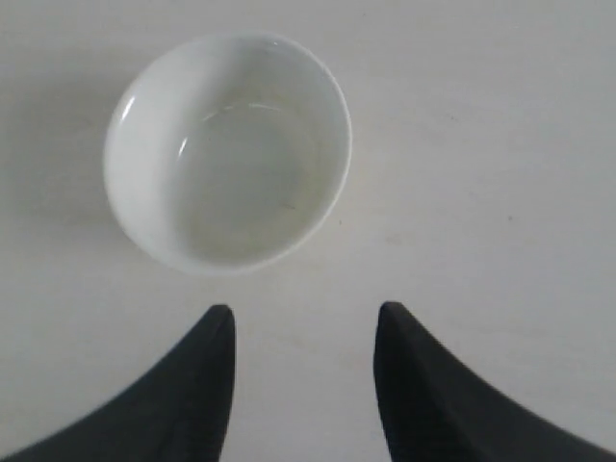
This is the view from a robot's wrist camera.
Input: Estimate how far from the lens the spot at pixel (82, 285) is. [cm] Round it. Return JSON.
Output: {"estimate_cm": 28}
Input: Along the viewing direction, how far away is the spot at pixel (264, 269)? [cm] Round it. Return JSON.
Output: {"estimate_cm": 27}
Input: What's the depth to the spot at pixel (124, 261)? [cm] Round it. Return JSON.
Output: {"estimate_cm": 28}
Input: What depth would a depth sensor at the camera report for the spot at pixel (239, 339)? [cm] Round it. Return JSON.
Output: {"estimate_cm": 26}
